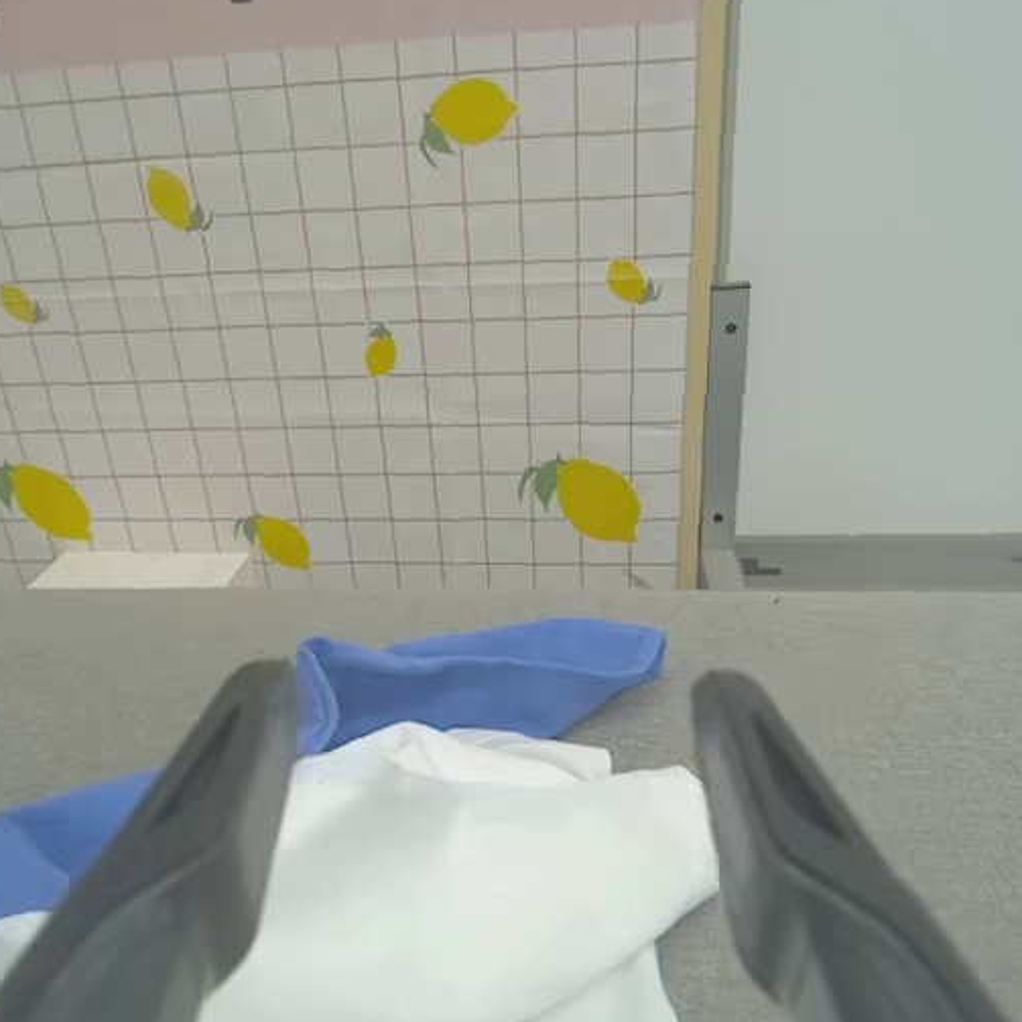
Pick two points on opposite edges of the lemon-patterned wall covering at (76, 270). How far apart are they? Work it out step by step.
Actual span ~ 47.2 cm
Edges: (76, 67), (77, 546)
Span in the image = sqrt((77 - 76)**2 + (546 - 67)**2) = 479 px
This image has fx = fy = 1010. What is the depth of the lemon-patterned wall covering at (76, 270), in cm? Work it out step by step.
Distance from the camera = focal length * actual span / span in the image = 1010 * 47.2 / 479 = 99.5 cm
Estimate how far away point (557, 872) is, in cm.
28.2
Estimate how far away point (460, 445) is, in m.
0.986
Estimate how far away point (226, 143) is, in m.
0.878
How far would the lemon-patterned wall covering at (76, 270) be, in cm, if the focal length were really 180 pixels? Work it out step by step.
Distance from the camera = focal length * actual span / span in the image = 180 * 47.2 / 479 = 17.7 cm
